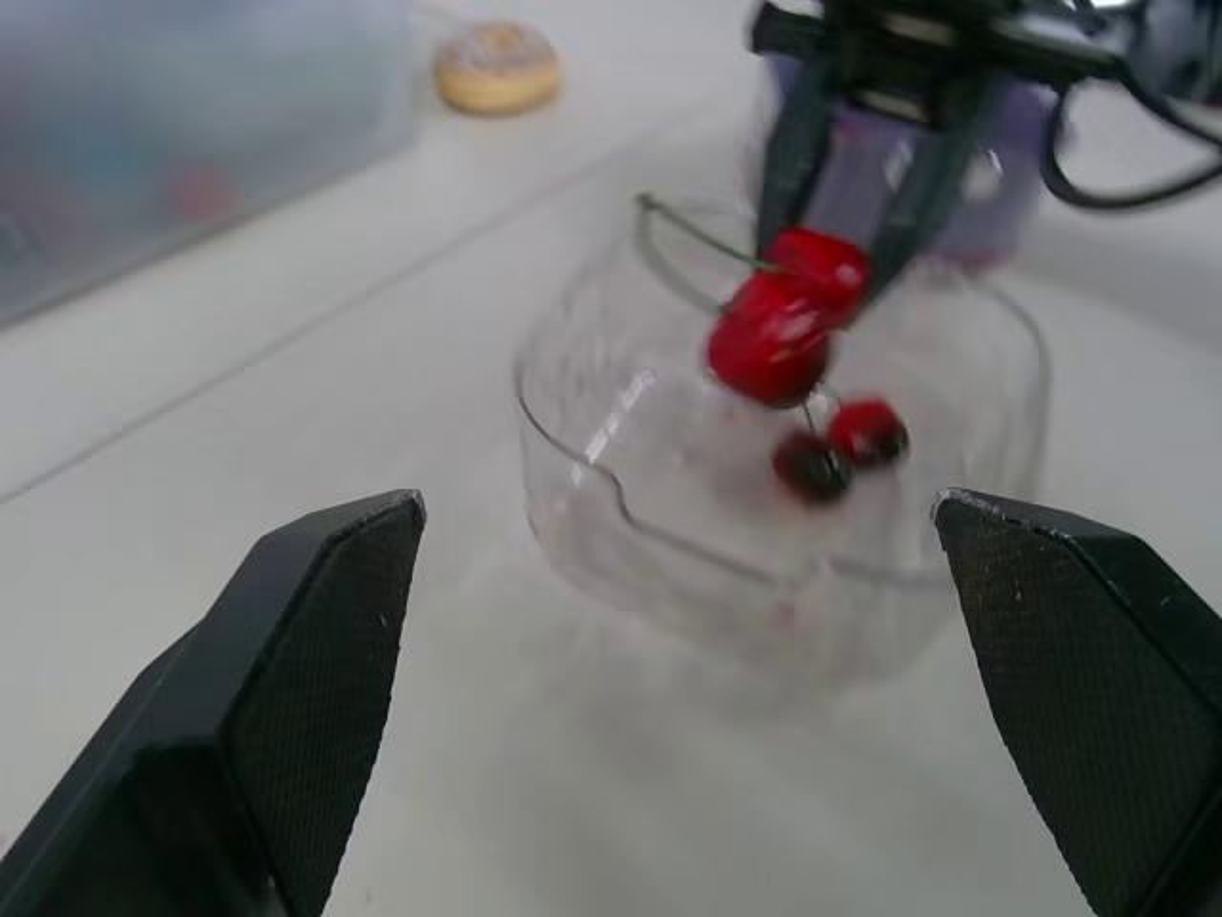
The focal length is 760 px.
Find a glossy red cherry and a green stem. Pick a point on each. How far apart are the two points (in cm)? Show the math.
Glossy red cherry: at (770, 344), depth ≈ 19.3 cm
Green stem: at (770, 268), depth ≈ 19.7 cm
Offset across the image ≈ 2.0 cm
Depth offset = 19.7 - 19.3 = 0.4 cm
Distance = √(offset across the image² + depth offset²) = √(2.0² + 0.4²) = 2.0 cm
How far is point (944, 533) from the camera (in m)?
0.103
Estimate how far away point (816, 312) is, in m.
0.190
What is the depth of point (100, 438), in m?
0.290
